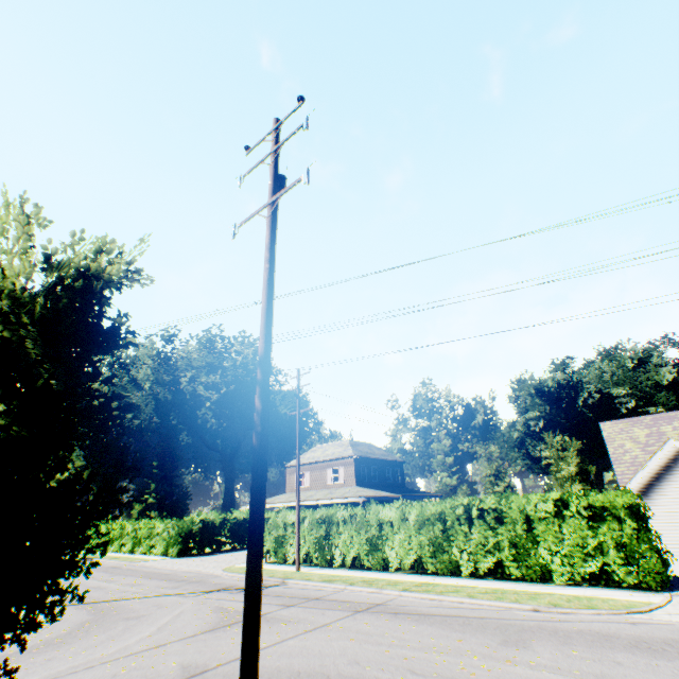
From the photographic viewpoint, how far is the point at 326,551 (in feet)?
65.0

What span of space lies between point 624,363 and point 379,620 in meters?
67.5

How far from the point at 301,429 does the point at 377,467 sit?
81.3 ft

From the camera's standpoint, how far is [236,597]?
14055mm

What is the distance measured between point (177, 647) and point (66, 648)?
3289mm

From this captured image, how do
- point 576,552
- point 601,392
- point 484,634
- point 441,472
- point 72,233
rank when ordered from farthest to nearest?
1. point 441,472
2. point 601,392
3. point 576,552
4. point 484,634
5. point 72,233

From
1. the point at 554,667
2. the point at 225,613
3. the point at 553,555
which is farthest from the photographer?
the point at 553,555

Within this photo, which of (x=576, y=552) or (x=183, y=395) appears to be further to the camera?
(x=183, y=395)

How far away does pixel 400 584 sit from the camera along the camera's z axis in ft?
47.3

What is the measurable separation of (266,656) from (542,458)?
2215 inches

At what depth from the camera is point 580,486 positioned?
3108 cm

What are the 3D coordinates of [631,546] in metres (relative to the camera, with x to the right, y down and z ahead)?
(10.18, 7.23, 11.83)

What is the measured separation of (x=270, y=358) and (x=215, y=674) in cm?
731

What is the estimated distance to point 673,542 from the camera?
709 inches

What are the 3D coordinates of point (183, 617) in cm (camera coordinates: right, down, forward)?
(-536, 954, 1163)

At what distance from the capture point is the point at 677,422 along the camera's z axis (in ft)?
72.7

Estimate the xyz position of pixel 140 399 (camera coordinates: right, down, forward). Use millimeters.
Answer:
(-34570, 10417, 59000)

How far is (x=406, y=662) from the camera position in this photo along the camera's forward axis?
7.46 meters

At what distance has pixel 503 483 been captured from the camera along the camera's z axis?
49.5 m

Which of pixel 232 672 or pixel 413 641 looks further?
pixel 413 641

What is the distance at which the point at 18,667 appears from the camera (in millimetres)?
3271

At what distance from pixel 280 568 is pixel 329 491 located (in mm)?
14985

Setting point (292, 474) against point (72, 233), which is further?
point (292, 474)
